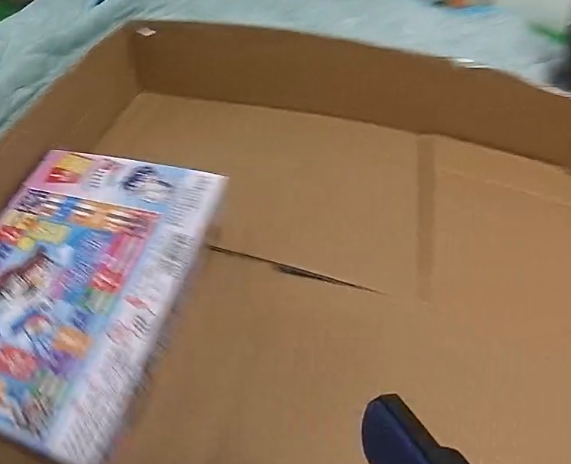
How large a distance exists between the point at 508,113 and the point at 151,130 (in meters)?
0.306

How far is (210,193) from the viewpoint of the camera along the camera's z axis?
276 millimetres

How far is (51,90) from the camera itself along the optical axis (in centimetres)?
31.4

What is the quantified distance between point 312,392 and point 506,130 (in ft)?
0.873

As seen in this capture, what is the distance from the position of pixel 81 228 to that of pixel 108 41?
208 mm

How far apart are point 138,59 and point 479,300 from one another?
34.9 centimetres

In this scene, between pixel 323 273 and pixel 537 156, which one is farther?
pixel 537 156

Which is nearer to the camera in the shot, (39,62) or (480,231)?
(480,231)

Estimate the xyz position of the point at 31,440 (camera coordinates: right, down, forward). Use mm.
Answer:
(-108, 95, 170)

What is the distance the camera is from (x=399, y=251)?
0.307 m

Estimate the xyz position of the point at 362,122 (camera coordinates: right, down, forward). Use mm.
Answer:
(70, -94, 397)

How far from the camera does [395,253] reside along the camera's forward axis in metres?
0.307

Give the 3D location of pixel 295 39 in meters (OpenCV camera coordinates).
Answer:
(0.014, -0.154, 0.354)

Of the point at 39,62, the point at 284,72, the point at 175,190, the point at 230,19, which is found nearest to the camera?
the point at 175,190

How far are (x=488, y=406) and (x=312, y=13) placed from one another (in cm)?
55.4

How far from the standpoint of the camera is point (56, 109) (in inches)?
12.74

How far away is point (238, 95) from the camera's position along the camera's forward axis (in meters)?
0.406

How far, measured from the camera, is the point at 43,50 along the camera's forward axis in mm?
469

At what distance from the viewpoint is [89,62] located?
352 millimetres

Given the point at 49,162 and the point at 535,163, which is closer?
the point at 49,162

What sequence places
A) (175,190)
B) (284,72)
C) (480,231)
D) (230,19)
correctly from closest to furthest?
(175,190), (480,231), (284,72), (230,19)

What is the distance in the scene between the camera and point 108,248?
0.246 metres

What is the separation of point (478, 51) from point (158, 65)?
425 mm
